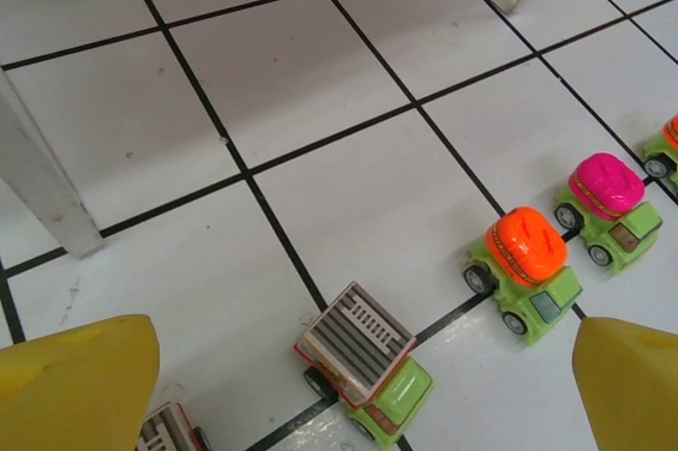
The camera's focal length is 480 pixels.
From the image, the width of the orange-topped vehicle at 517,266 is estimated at 42mm.
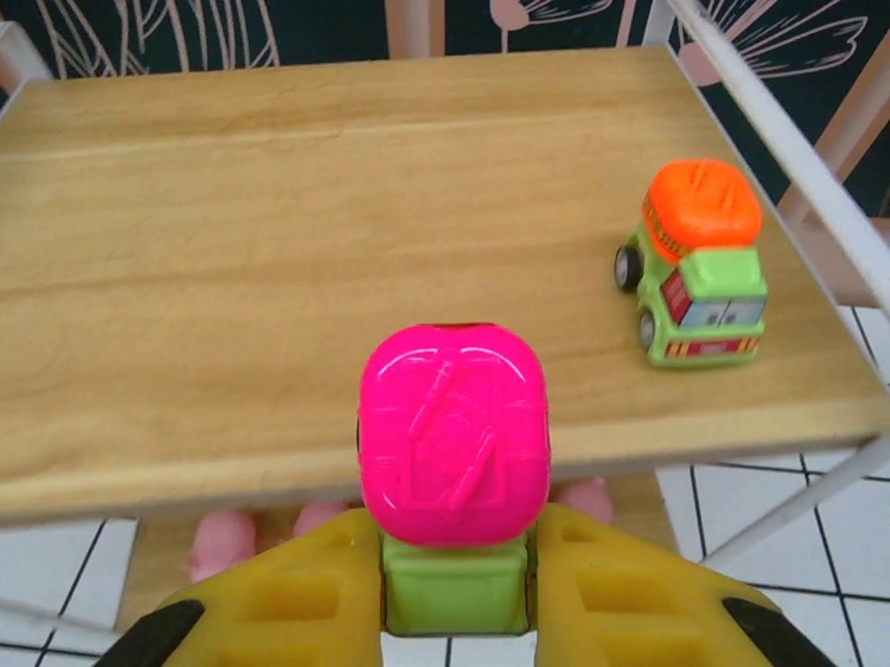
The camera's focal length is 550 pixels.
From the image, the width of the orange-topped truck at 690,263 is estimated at 41mm.
